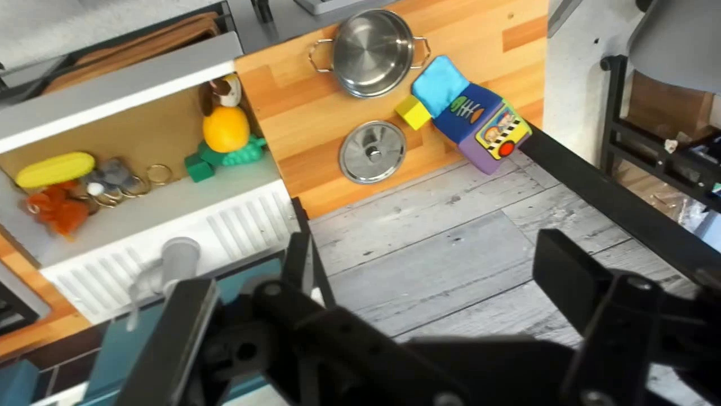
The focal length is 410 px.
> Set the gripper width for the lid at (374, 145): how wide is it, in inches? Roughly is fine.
4
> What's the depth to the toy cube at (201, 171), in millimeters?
578
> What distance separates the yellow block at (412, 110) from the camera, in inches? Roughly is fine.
20
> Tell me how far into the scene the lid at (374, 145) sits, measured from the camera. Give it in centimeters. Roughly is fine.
55
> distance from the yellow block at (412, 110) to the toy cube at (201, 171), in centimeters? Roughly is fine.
30
